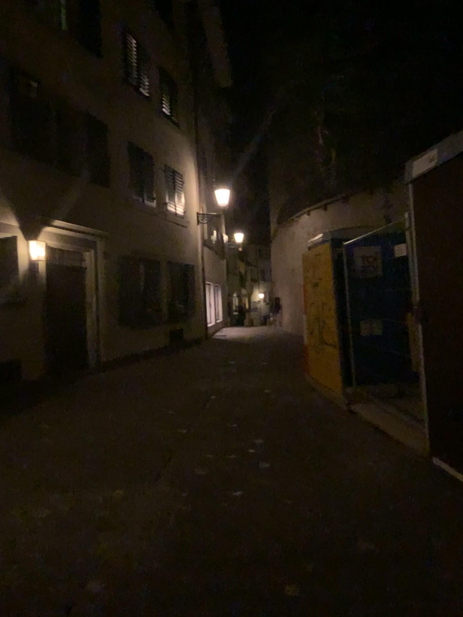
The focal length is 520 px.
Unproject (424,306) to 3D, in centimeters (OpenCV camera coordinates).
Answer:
(151, 3, 402)

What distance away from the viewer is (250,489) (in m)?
4.02

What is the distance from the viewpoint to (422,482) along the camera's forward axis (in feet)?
12.8

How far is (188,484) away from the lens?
13.8 ft

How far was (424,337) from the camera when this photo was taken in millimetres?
4062

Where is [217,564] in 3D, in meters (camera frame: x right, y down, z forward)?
(-0.08, 1.50, 2.95)

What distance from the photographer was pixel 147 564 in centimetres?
301

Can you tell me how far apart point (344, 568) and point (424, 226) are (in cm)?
243

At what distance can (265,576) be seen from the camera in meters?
2.79

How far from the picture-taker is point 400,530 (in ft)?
10.4

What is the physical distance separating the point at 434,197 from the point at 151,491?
3.12 metres

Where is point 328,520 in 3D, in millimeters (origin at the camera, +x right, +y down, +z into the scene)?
(637, 1430, 3371)

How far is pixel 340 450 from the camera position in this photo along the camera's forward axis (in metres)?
4.88

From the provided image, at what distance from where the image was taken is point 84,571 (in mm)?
2979
